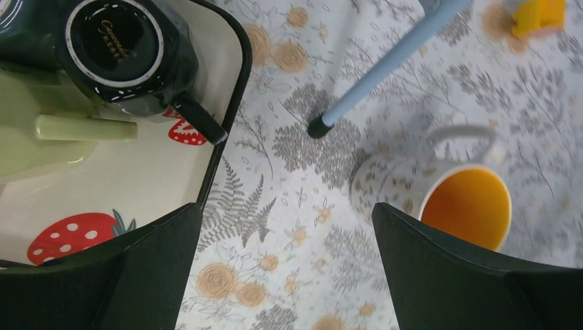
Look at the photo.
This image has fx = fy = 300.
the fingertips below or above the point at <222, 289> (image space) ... above
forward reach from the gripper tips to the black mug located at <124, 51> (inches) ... 2.7
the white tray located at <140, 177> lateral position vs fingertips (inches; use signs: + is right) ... -5.4
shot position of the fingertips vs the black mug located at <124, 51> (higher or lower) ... lower
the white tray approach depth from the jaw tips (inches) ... 3.4
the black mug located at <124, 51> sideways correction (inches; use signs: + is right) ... -3.5
